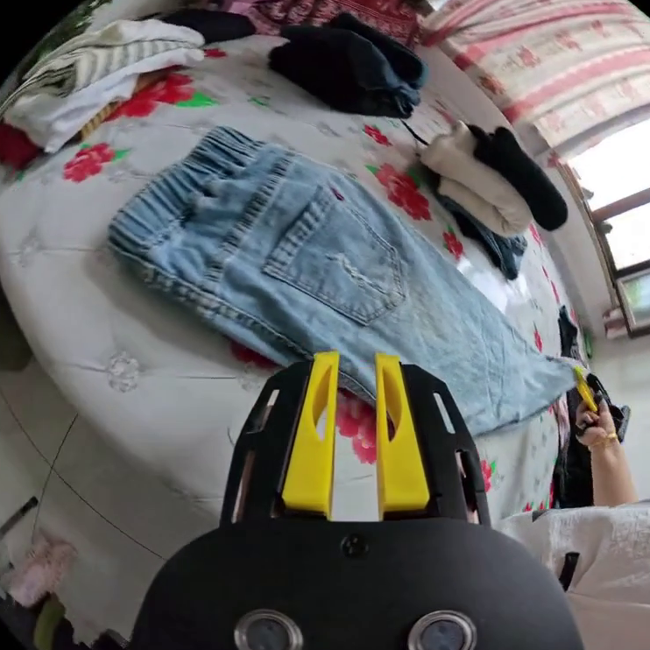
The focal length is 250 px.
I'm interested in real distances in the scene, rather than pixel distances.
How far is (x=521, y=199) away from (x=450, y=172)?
15.8 centimetres

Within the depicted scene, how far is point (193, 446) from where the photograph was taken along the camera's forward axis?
161 mm

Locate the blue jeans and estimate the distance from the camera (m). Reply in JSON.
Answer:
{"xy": [323, 269], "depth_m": 0.244}

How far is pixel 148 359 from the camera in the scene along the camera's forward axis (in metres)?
0.167

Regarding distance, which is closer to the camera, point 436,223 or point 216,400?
point 216,400

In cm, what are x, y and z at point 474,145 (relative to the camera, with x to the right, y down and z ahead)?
(27.9, -37.5, 36.6)

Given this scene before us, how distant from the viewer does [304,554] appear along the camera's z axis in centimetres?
3.9

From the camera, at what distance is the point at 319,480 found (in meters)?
0.062

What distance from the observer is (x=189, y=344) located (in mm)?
186

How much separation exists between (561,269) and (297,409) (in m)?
1.915

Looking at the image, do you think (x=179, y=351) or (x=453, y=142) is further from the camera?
(x=453, y=142)

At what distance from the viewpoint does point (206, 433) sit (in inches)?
6.63

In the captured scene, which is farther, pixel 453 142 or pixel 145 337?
pixel 453 142

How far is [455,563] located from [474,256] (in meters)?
0.554

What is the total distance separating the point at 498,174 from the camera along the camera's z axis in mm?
358

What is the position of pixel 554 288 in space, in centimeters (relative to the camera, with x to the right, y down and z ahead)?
(111.3, -22.2, 87.5)

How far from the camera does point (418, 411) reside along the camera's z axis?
0.082m

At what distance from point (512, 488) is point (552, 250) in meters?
1.534

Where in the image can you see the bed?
[69, 313]
